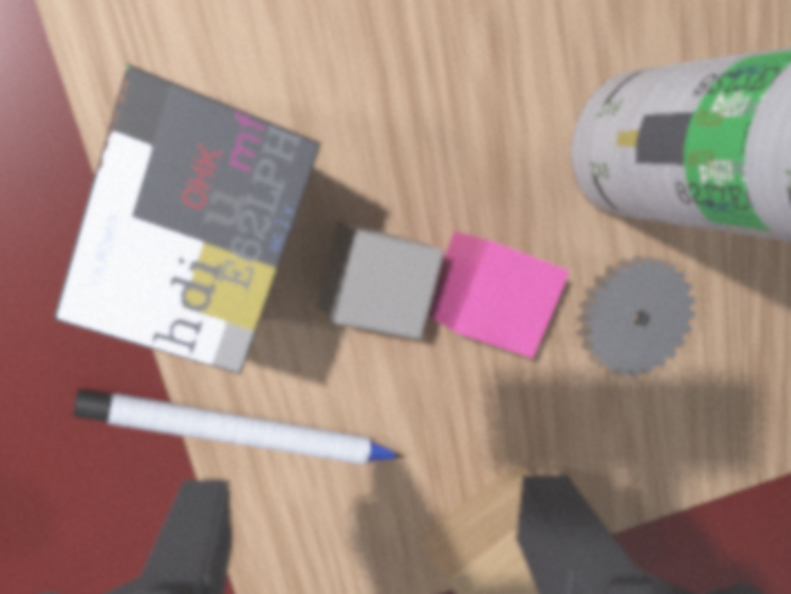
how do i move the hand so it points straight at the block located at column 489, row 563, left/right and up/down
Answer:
Right: 5.7 cm; down: 10.3 cm
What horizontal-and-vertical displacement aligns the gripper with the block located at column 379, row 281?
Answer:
Right: 1.0 cm; up: 0.9 cm
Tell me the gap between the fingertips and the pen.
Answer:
Approximately 15.5 cm
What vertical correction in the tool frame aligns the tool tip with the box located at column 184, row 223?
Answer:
Up: 4.1 cm
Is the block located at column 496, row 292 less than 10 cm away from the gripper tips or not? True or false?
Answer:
False
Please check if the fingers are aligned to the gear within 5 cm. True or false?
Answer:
False
